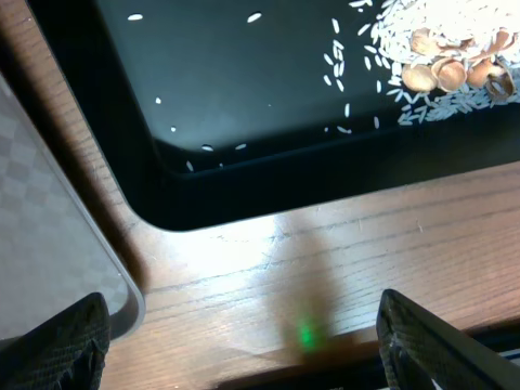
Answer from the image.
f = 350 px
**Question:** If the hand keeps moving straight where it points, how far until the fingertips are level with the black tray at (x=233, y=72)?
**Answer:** Moving straight along its axis, the tool tip reaches the level of the black tray at (x=233, y=72) after 11.3 centimeters.

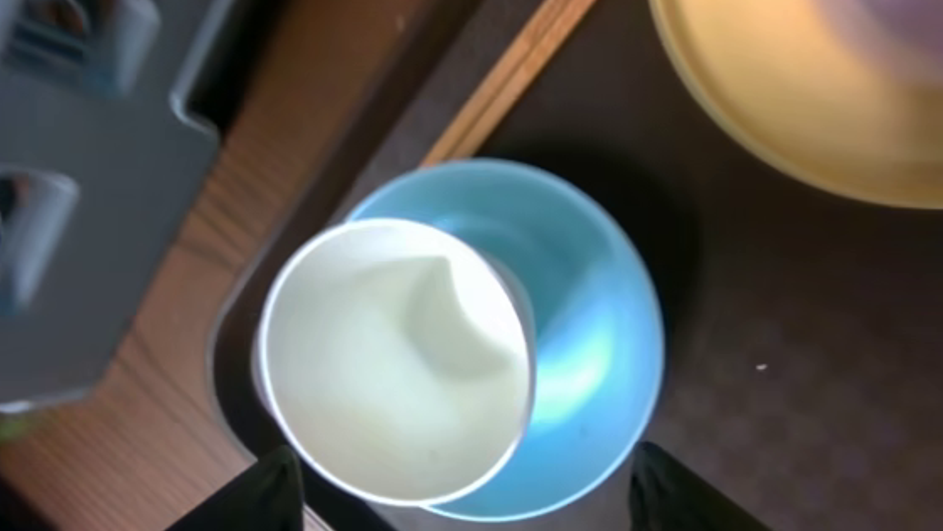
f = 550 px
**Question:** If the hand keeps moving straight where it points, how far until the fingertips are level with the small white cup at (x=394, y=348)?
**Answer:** Moving straight along its axis, the tool tip reaches the level of the small white cup at (x=394, y=348) after 11.3 centimeters.

